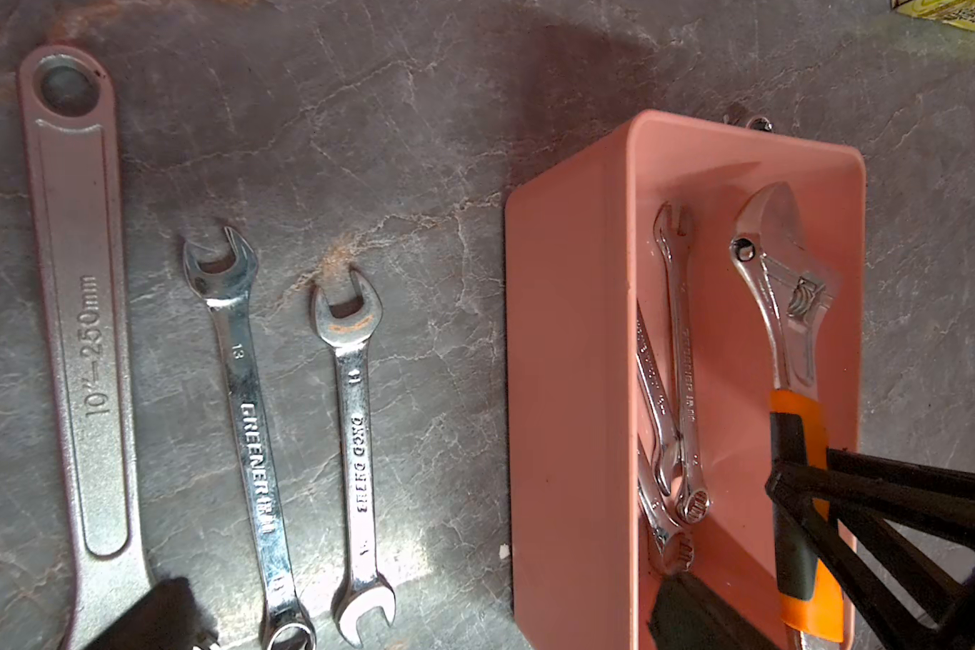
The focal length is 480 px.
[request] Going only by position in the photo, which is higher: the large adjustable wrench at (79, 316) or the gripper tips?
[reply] the large adjustable wrench at (79, 316)
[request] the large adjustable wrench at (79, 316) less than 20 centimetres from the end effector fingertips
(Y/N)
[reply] Y
